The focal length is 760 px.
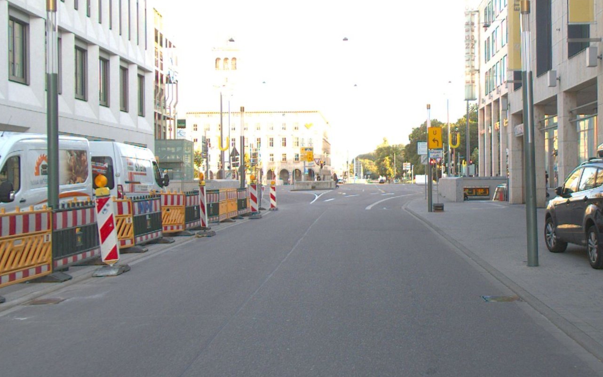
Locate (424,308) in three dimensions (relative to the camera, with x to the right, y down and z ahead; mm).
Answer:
(1497, 1392, 9178)

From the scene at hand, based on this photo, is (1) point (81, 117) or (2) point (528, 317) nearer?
(2) point (528, 317)

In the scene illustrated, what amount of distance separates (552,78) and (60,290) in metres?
20.9

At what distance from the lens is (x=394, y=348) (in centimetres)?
710

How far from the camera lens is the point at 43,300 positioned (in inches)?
421

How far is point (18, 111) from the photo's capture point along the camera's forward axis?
78.8 feet

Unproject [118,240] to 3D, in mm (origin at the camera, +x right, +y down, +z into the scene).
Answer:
(-3637, 978, 15527)

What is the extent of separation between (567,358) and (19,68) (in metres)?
22.4

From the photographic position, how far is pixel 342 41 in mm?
48819

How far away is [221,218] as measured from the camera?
25050 mm

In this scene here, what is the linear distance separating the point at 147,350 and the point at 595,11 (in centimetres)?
1943

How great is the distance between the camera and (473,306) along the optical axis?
930cm

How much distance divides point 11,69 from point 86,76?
668 cm

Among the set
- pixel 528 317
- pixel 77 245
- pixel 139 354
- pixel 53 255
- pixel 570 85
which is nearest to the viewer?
pixel 139 354

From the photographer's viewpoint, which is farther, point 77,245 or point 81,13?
point 81,13

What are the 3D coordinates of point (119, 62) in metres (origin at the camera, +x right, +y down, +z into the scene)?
(-7.84, -5.18, 33.56)

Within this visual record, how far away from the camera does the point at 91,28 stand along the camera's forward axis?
30734mm

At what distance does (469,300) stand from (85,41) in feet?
76.7

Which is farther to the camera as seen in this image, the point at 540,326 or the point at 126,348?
the point at 540,326

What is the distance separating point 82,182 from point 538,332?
40.7 ft

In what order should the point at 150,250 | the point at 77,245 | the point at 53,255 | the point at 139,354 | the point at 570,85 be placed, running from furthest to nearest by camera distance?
1. the point at 570,85
2. the point at 150,250
3. the point at 77,245
4. the point at 53,255
5. the point at 139,354

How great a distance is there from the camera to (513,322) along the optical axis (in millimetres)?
8243

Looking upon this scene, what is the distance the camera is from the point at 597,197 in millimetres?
11851
